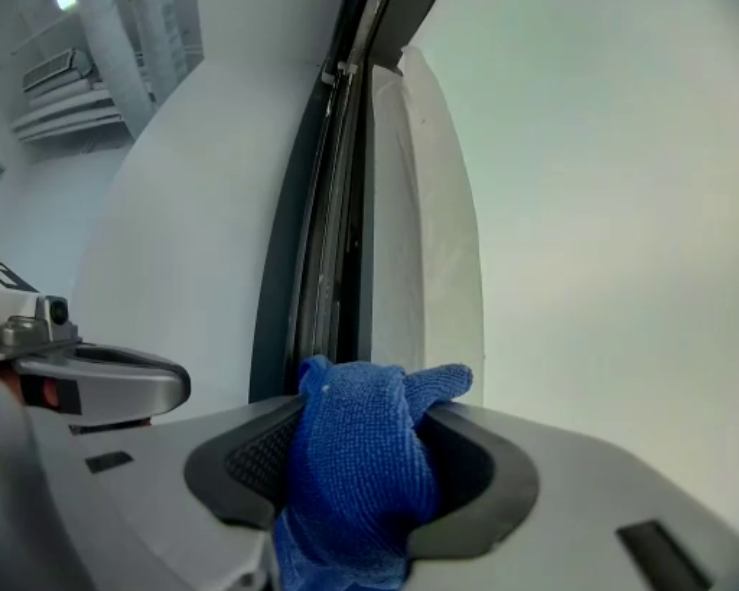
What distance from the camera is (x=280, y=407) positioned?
86 millimetres

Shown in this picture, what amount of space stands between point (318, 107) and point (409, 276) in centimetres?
26.0

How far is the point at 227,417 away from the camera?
2.70 inches

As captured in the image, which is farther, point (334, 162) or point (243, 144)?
point (243, 144)

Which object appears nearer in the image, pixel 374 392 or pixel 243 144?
pixel 374 392

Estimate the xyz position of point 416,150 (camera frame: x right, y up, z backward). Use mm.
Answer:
(49, 147, -196)

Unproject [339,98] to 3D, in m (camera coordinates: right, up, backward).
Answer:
(-0.031, 0.225, -0.196)

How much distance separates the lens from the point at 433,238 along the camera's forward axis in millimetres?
167

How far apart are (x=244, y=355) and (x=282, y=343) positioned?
55mm

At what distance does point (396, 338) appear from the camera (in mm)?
154

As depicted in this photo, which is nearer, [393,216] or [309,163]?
[393,216]

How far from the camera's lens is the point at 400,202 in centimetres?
17.8

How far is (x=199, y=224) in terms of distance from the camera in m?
0.192

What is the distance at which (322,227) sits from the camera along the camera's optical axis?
0.160 meters

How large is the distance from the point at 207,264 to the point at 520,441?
26.3 cm

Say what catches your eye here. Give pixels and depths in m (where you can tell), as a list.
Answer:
- black track (328, 206): 0.165 m
- cloth (360, 473)

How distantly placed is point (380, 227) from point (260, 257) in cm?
13.1

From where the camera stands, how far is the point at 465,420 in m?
0.072
